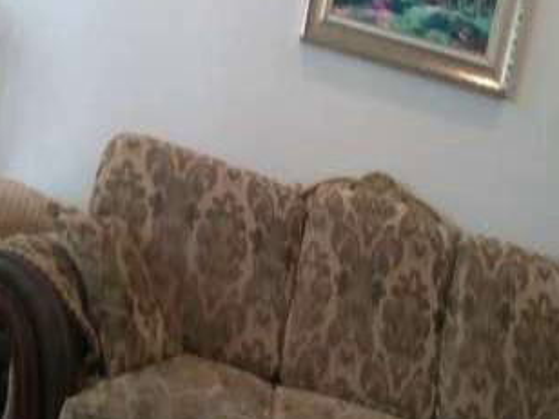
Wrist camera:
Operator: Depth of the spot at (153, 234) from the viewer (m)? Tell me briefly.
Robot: From the lens, the spot at (153, 234) is about 1.98 meters away.
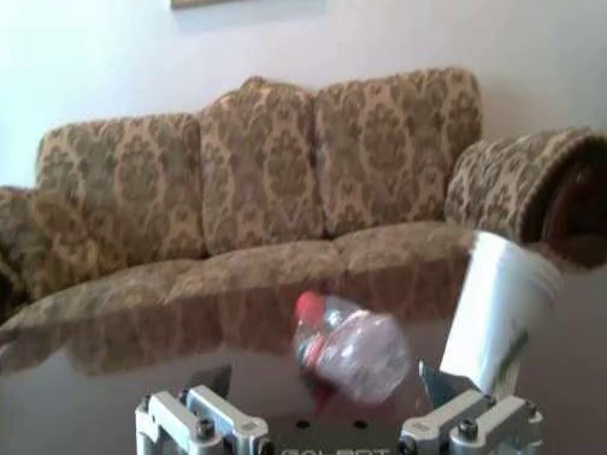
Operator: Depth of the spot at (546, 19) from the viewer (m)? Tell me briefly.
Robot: From the lens, the spot at (546, 19) is about 2.04 meters away.
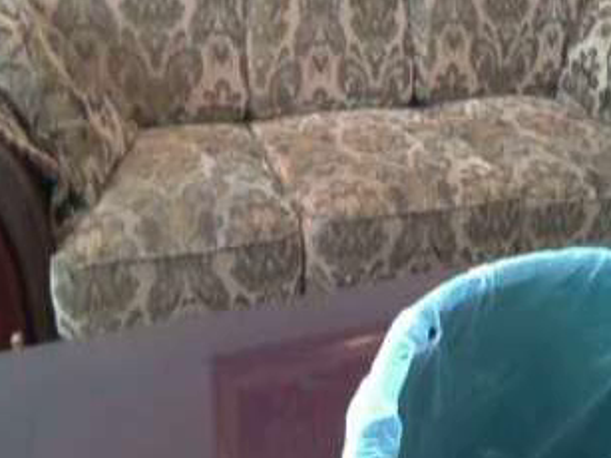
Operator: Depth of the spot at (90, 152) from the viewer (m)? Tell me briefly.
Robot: From the lens, the spot at (90, 152) is about 1.43 meters away.
